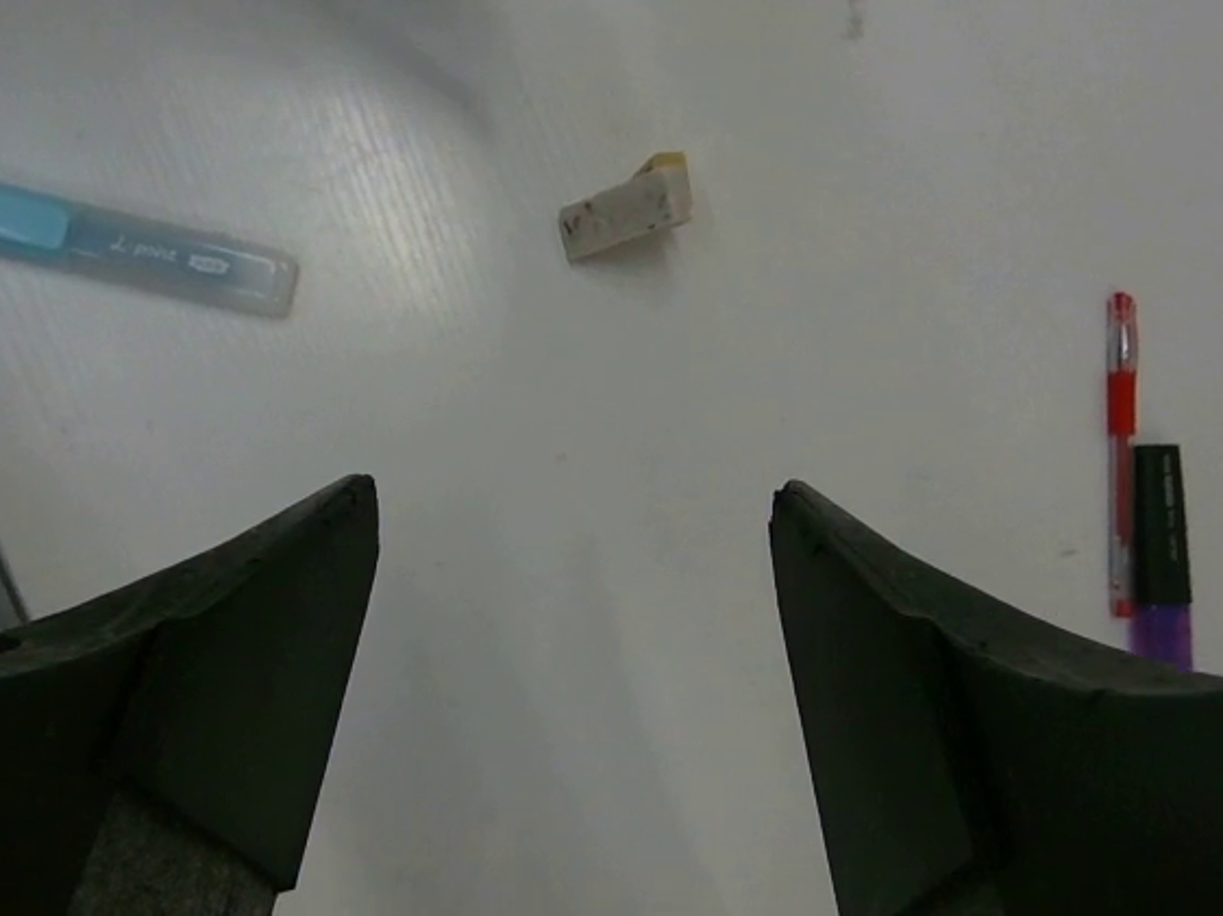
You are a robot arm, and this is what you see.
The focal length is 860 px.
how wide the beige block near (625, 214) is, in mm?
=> 22 mm
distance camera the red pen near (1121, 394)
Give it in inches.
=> 15.4 in
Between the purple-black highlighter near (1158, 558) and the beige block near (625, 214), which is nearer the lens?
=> the beige block
